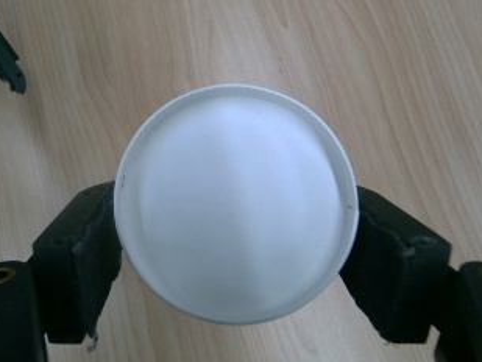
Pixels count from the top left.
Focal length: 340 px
the white paper cup width (real): 5.7 cm.
the white paper cup depth (from camera): 8.3 cm.
